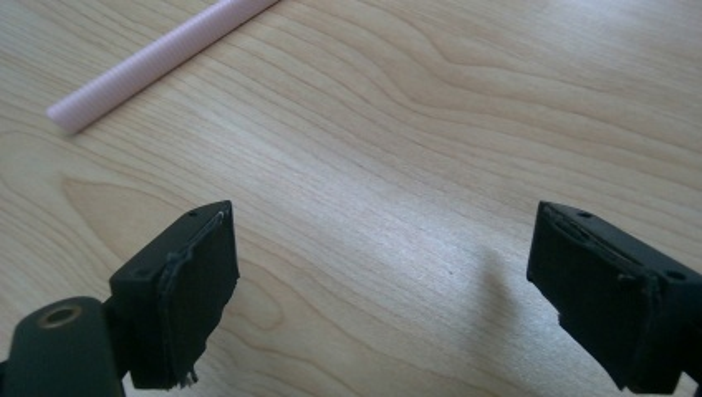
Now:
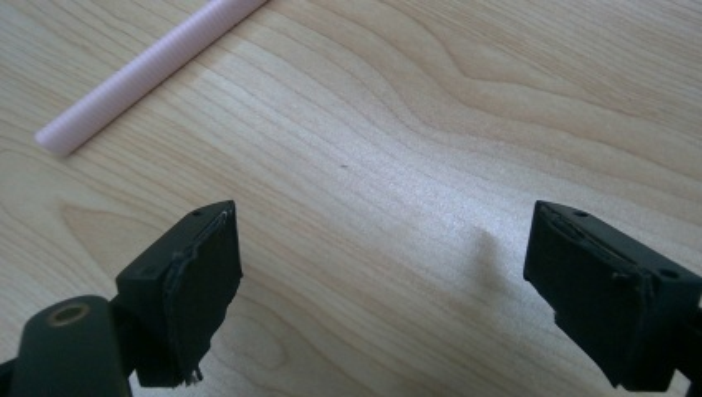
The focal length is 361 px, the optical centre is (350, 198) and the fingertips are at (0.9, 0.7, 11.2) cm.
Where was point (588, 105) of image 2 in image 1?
[561, 83]
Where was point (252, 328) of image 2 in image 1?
[247, 288]
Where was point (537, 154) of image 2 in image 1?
[518, 124]
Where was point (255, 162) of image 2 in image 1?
[255, 136]
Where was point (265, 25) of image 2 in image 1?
[268, 25]
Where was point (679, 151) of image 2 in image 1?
[647, 119]
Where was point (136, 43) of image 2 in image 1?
[147, 40]
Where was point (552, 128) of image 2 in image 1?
[530, 102]
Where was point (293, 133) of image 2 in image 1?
[291, 110]
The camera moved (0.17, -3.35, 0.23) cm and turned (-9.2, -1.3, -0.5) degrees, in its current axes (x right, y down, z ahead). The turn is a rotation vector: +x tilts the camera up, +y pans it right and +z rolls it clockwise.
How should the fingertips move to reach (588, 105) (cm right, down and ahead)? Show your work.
In image 1: (561, 83)
Lens distortion: small
Without the rotation = (561, 83) rotated by (9.2, 1.3, 0.5) degrees = (588, 15)
Shift in y = 15 − 105 = -90 px
Pixels from centre = 15 − 198 = -183 px
Depth = (focal length × move down − pixels from centre × move ahead) ÷ shift = (361 × (-3.35) − (-183) × 0.23) ÷ (-90) = (-1209.35 − (-42.09)) ÷ (-90) = -1167.26 ÷ (-90) = 13.0 cm
Right of the camera = (x − centre x) × depth ÷ focal length = (588 − 350) × 13.0 ÷ 361 = 8.6 cm
Down from the camera = (y − centre y) × depth ÷ focal length = (105 − 198) × 13.0 ÷ 361 = -3.3 cm
From the fingertips = (right, down, depth) − fingertips = (8.6, -3.3, 13.0) − (0.9, 0.7, 11.2) = (7.7, -4.0, 1.8) cm
If I closed now, would that point be between the fingertips? no
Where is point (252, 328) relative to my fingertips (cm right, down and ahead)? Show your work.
In image 1: (247, 288)
Lens distortion: small
Without the rotation = (247, 288) rotated by (9.2, 1.3, 0.5) degrees = (258, 227)
Shift in y = 227 − 328 = -101 px
Pixels from centre = 227 − 198 = 29 px
Depth = (focal length × move down − pixels from centre × move ahead) ÷ shift = (361 × (-3.35) − 29 × 0.23) ÷ (-101) = (-1209.35 − 6.67) ÷ (-101) = -1216.02 ÷ (-101) = 12.0 cm
Right of the camera = (x − centre x) × depth ÷ focal length = (252 − 350) × 12.0 ÷ 361 = -3.3 cm
Down from the camera = (y − centre y) × depth ÷ focal length = (328 − 198) × 12.0 ÷ 361 = 4.3 cm
From the fingertips = (right, down, depth) − fingertips = (-3.3, 4.3, 12.0) − (0.9, 0.7, 11.2) = (-4.2, 3.6, 0.8) cm
If I closed now, would that point be between the fingertips? no
